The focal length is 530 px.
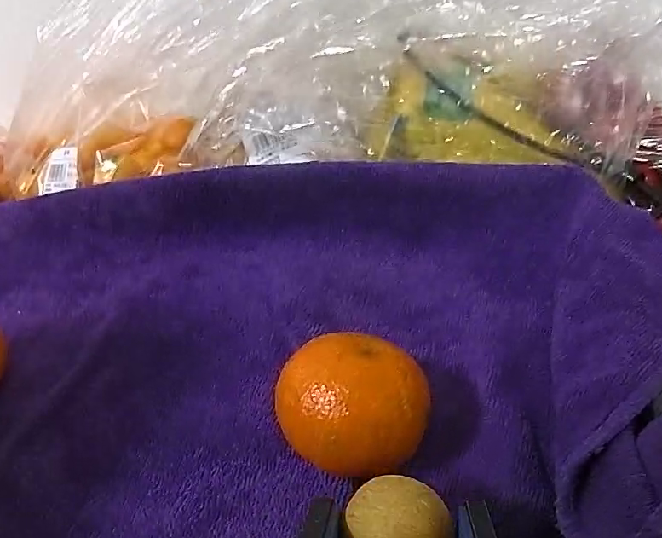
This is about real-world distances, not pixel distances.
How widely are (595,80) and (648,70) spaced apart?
0.047 meters

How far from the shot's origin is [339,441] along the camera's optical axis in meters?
0.126

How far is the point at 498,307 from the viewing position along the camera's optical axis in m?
0.186

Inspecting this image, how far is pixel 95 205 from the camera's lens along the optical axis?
9.95 inches

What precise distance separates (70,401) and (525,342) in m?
0.169

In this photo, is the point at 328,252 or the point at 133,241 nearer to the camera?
the point at 328,252

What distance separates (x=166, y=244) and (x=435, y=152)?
0.132m

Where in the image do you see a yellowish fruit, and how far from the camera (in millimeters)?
(398, 532), 98 millimeters

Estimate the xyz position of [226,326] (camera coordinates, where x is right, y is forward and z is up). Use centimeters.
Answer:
(-4.1, 20.0, -2.1)

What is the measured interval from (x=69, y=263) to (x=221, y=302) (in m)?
0.105

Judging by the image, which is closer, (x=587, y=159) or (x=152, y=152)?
(x=587, y=159)

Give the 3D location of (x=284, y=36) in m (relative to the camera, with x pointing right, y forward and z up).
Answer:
(-0.028, 0.273, 0.131)

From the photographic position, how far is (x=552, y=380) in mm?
144

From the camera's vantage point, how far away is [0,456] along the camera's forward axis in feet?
0.539

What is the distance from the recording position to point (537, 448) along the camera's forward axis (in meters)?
0.135

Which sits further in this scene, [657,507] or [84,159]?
[84,159]

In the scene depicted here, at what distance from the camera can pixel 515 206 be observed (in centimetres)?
20.0

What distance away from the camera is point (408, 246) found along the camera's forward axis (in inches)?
8.45
